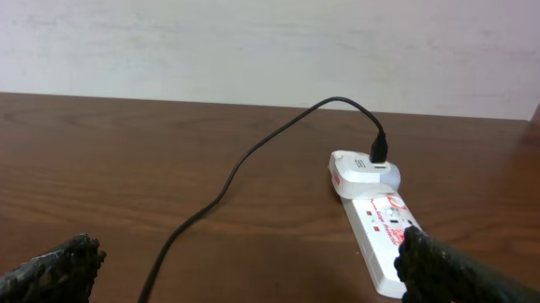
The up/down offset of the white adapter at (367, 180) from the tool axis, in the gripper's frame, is 9.5 cm down.
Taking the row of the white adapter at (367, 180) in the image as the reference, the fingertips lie below it.
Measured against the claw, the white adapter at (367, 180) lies right.
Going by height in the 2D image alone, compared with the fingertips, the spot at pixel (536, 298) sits lower.
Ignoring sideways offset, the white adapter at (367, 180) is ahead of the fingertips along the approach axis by 21.3 cm.
